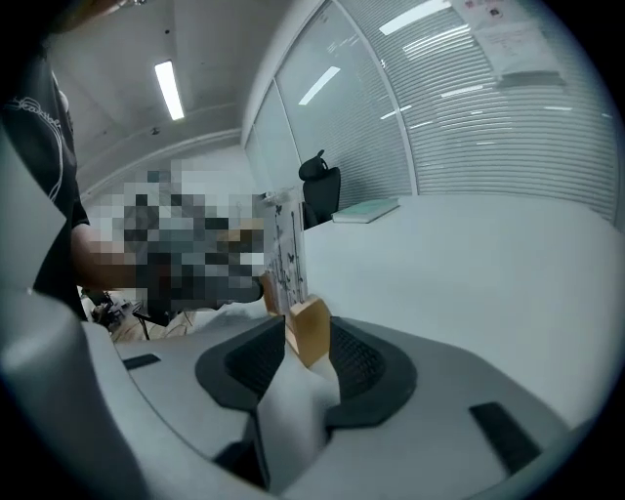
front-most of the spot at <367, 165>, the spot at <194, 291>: spot at <194, 291>
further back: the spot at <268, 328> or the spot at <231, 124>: spot at <231, 124>
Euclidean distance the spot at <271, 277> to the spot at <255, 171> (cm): 342.6
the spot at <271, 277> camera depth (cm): 15.1
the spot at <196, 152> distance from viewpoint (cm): 246.8
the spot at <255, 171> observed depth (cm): 289.4
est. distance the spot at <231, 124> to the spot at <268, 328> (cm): 402.9
